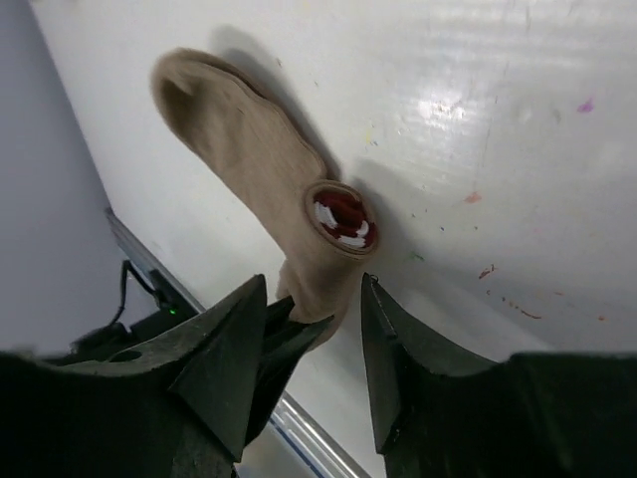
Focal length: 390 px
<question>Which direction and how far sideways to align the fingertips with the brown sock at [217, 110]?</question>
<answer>left: 54 mm</answer>
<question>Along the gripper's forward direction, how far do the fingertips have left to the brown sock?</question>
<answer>104 mm</answer>
